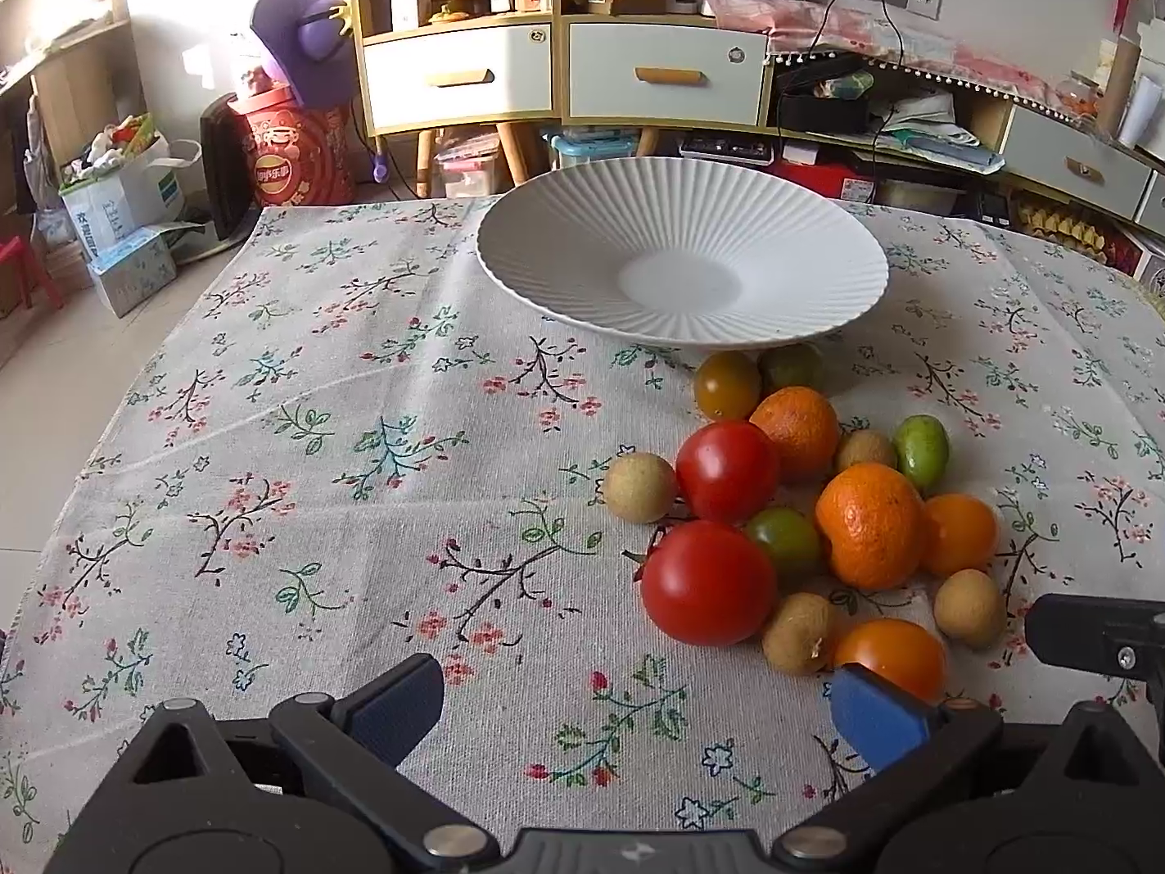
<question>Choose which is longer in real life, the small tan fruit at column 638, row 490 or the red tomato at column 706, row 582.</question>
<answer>red tomato</answer>
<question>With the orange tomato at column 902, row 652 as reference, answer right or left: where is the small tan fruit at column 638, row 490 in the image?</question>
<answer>left</answer>
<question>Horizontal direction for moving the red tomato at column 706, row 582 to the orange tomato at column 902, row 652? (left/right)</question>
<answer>right</answer>
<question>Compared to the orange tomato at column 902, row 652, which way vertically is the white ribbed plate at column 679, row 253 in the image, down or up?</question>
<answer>up</answer>
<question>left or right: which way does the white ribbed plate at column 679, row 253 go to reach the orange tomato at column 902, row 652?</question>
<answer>right</answer>
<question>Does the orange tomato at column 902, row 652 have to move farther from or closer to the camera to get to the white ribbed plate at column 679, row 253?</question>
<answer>farther</answer>
